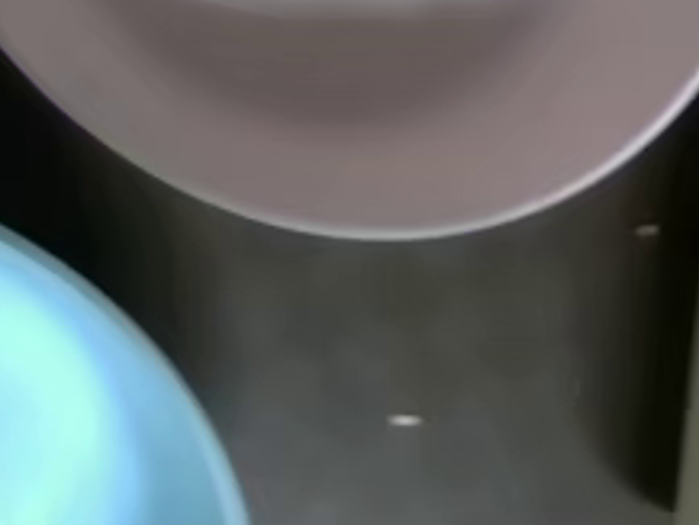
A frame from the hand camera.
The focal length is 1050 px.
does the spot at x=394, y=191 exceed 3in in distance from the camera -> yes
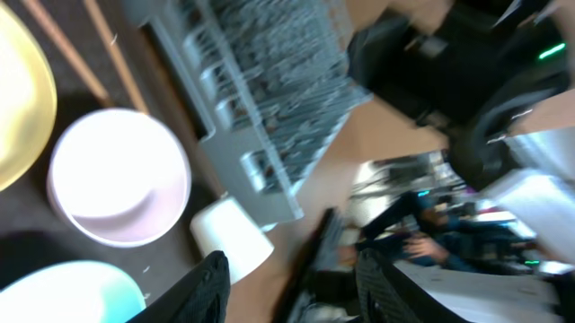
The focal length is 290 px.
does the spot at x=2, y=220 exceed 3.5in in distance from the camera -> yes
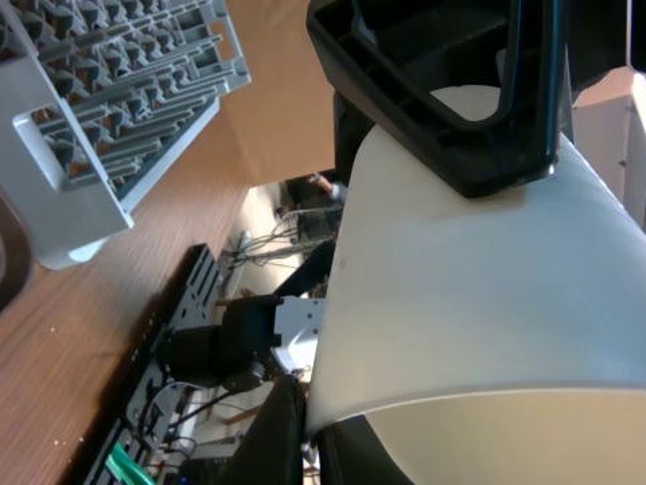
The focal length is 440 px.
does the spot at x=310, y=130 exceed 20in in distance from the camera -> yes
